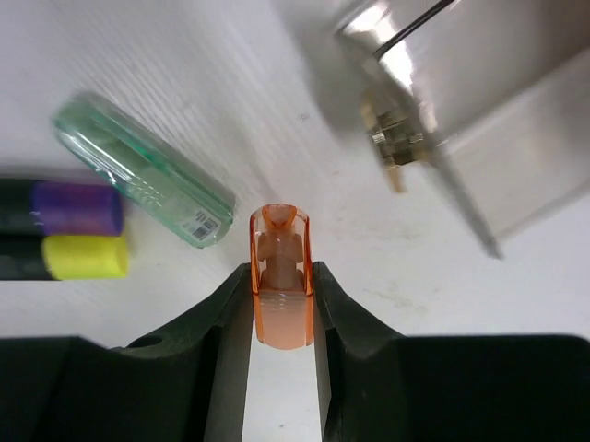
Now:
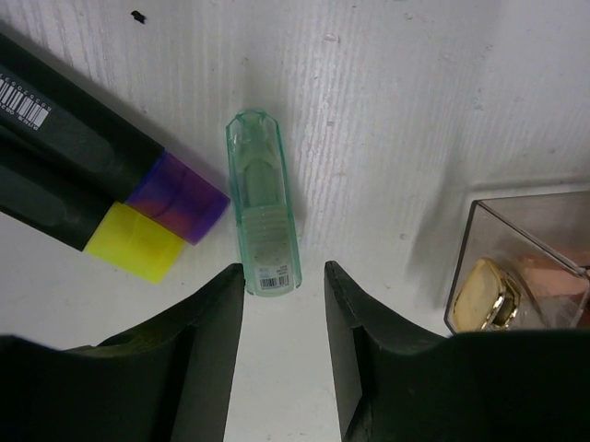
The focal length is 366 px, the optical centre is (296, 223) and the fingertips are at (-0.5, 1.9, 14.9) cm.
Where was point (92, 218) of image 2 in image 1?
[35, 256]
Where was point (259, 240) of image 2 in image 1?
[161, 202]
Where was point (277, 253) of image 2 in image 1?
[182, 206]
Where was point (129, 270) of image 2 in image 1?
[95, 275]
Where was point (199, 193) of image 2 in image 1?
[84, 198]
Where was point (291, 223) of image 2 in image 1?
[170, 175]
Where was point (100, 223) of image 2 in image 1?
[43, 256]
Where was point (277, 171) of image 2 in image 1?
[125, 145]
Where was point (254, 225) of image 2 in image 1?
[145, 192]
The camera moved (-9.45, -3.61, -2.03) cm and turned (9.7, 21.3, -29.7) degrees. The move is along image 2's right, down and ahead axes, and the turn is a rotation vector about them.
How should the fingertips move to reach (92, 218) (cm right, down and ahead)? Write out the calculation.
Match in image 1: (35, 256)
Lens distortion: small
Corrected for the turn = (35, 256) rotated by (-9.7, -21.3, 29.7) degrees = (-242, 103)
Parallax in x = -242 - 92 = -334 px
Pixels from centre = -242 - 296 = -538 px
Depth = (focal length · move right - pixels from centre · move ahead) / parallax = (366 · (-9.45) - (-538) · (-2.03)) / (-334) = (-3458.7 - 1092.14) / (-334) = -4550.84 / (-334) = 13.6 cm
Right of the camera = (x - centre x) · depth / focal length = (92 - 296) · 13.6 / 366 = -7.6 cm
Down from the camera = (y - centre y) · depth / focal length = (218 - 223) · 13.6 / 366 = -0.2 cm
From the fingertips = (right, down, depth) - fingertips = (-7.6, -0.2, 13.6) - (-0.5, 1.9, 14.9) = (-7.1, -2.1, -1.3) cm
If I closed now, would that point be between the fingertips? no
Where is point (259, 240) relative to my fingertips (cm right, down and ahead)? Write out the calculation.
Match in image 1: (161, 202)
Lens distortion: small
Corrected for the turn = (161, 202) rotated by (-9.7, -21.3, 29.7) degrees = (3, 146)
Parallax in x = 3 - 259 = -256 px
Pixels from centre = 3 - 296 = -293 px
Depth = (focal length · move right - pixels from centre · move ahead) / parallax = (366 · (-9.45) - (-293) · (-2.03)) / (-256) = (-3458.7 - 594.79) / (-256) = -4053.49 / (-256) = 15.8 cm
Right of the camera = (x - centre x) · depth / focal length = (259 - 296) · 15.8 / 366 = -1.6 cm
Down from the camera = (y - centre y) · depth / focal length = (240 - 223) · 15.8 / 366 = 0.7 cm
From the fingertips = (right, down, depth) - fingertips = (-1.6, 0.7, 15.8) - (-0.5, 1.9, 14.9) = (-1.1, -1.2, 0.9) cm
If I closed now, would that point be between the fingertips? no
